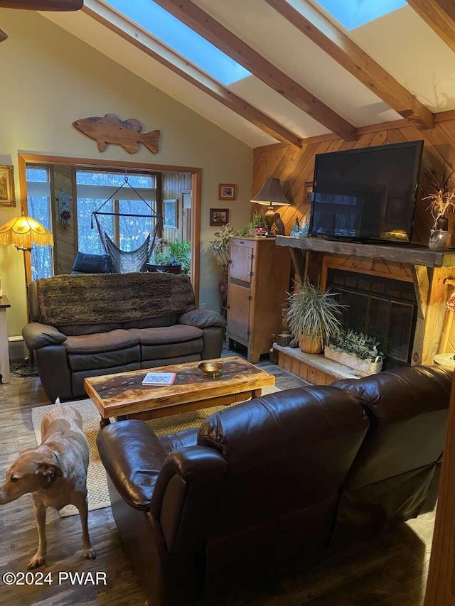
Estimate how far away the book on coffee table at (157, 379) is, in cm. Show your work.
Endpoints: (143, 379), (175, 378)
Physical size ≈ 21.6 cm
Size in pixels = √((175 - 143)² + (379 - 378)²) = 32 px
Focal length ≈ 430 px
Depth = focal length × physical size / size in pixels = 430 × 21.6 / 32 = 290.2 cm
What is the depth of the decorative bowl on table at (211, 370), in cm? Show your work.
Endpoints: (198, 366), (222, 366)
Physical size ≈ 17.0 cm
Size in pixels = 222 - 198 = 24 px
Depth = focal length × physical size / size in pixels = 430 × 17.0 / 24 = 304.6 cm
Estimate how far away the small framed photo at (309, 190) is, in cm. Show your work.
Endpoints: (309, 181), (307, 202)
Physical size ≈ 21.6 cm
Size in pixels = √((309 - 307)² + (202 - 181)²) = 21 px
Depth = focal length × physical size / size in pixels = 430 × 21.6 / 21 = 442.3 cm
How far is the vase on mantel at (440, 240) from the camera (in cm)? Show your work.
Endpoints: (428, 240), (450, 240)
Physical size ≈ 14.6 cm
Size in pixels = 450 - 428 = 22 px
Depth = focal length × physical size / size in pixels = 430 × 14.6 / 22 = 285.4 cm
